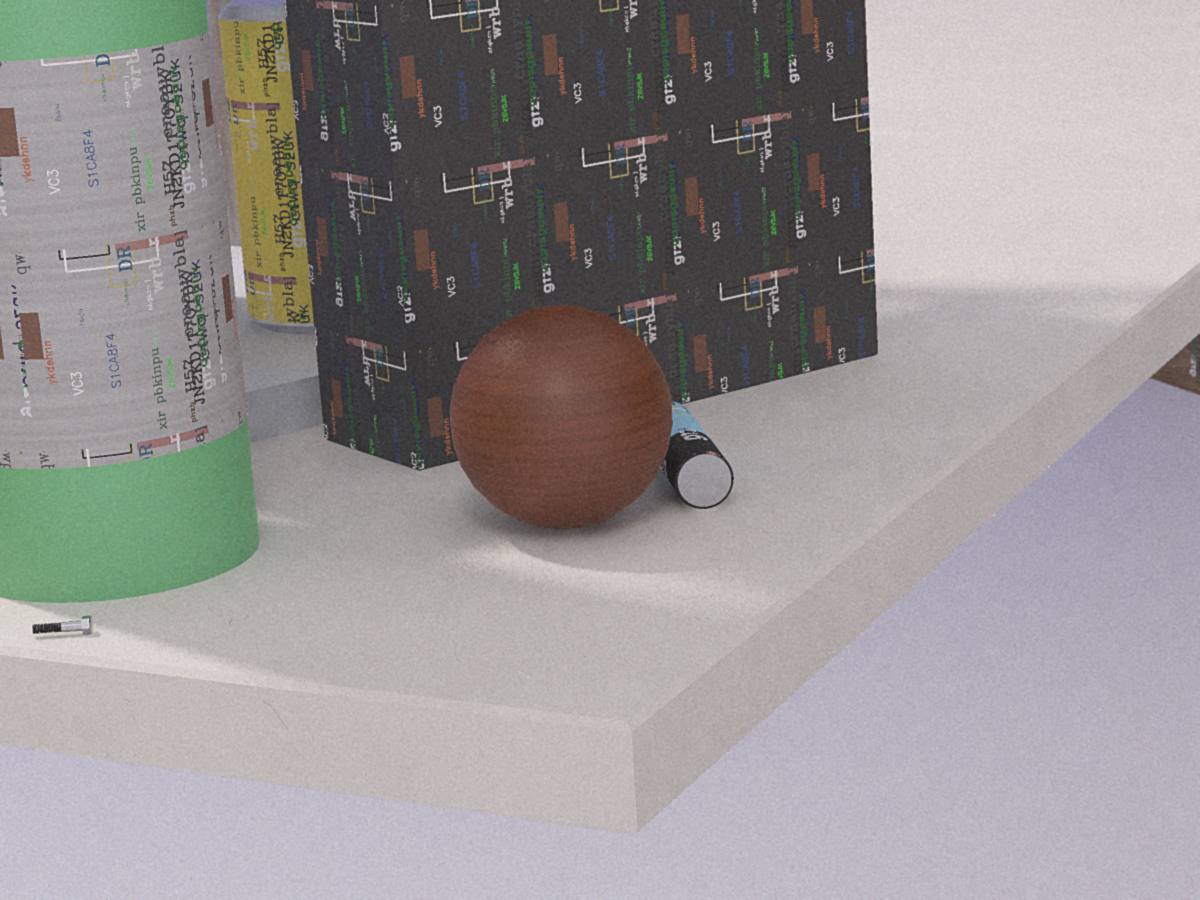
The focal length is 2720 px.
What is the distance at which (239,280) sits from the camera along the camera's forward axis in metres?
1.124

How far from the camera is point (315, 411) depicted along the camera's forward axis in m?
0.954

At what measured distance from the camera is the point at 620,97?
35.90 inches

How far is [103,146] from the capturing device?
747 mm

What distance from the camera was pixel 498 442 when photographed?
0.786 meters

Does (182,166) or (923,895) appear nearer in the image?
(182,166)

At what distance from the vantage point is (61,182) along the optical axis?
2.446 feet

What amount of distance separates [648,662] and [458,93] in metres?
0.249

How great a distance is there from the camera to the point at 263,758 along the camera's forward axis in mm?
712

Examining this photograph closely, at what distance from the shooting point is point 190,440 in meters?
0.779

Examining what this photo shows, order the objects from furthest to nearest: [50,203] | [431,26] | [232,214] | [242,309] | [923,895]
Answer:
[923,895] > [232,214] > [242,309] > [431,26] > [50,203]

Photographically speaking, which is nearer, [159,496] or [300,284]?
[159,496]

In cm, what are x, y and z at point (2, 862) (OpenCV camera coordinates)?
(-60.8, 42.0, 276.5)

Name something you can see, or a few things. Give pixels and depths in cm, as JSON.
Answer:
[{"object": "ball", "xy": [561, 417], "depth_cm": 78.0}]

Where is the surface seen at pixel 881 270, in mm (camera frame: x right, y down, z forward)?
(119, -76, 1151)

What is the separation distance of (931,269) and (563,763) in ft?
1.714

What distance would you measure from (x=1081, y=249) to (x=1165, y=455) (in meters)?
2.832
